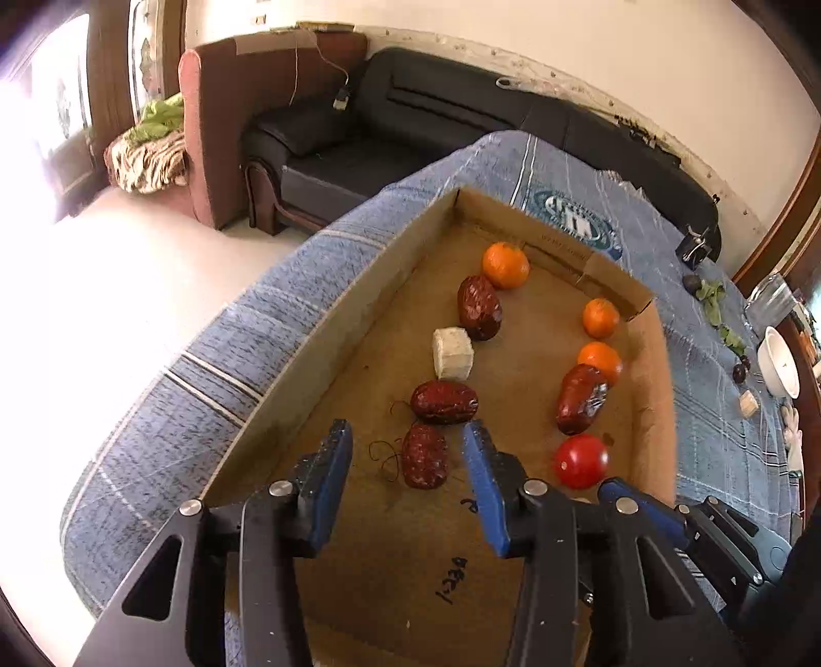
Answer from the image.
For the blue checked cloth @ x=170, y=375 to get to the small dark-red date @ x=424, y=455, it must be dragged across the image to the right.
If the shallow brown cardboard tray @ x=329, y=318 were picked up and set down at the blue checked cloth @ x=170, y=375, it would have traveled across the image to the left.
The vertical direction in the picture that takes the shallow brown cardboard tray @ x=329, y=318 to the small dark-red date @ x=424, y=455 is down.
